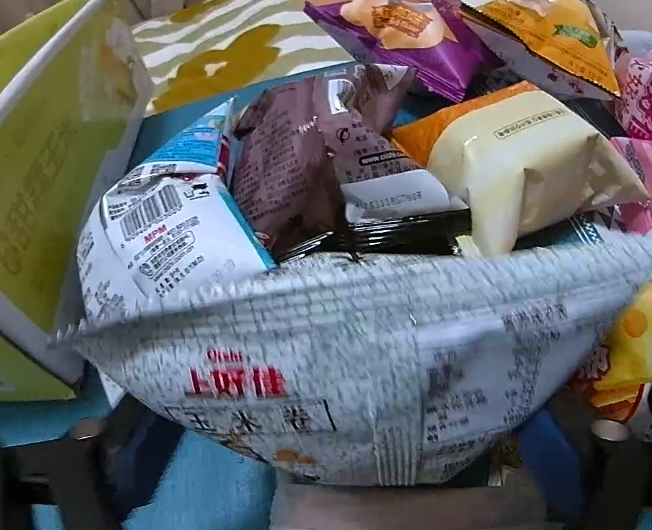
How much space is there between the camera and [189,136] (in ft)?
0.61

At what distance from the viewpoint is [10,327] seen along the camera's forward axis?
15.2 cm

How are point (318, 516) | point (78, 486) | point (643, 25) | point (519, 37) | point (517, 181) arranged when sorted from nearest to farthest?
point (78, 486)
point (318, 516)
point (517, 181)
point (519, 37)
point (643, 25)

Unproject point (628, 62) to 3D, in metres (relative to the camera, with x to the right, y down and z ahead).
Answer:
(0.177, -0.118, 0.174)

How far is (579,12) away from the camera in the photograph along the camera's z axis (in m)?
0.20

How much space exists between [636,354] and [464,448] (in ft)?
0.15

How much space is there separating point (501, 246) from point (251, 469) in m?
0.14

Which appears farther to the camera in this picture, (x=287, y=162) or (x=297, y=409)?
(x=287, y=162)

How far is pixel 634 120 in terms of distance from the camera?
0.568ft

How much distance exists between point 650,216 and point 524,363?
143mm

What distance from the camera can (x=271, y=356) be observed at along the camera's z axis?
7.2 cm

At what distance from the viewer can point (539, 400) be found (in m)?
0.07

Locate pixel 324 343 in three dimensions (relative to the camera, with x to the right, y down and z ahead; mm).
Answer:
(0, 13, 70)

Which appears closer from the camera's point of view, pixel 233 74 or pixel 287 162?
pixel 287 162

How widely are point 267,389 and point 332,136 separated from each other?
0.12m

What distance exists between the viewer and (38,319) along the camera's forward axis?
17.0 centimetres

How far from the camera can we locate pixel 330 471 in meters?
0.09

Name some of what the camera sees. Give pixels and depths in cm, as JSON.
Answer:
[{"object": "open yellow-green box", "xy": [14, 200], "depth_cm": 16.0}, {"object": "grey Oishi bag", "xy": [351, 334], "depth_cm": 7.0}, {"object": "blue cloth", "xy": [216, 496], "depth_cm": 15.5}]
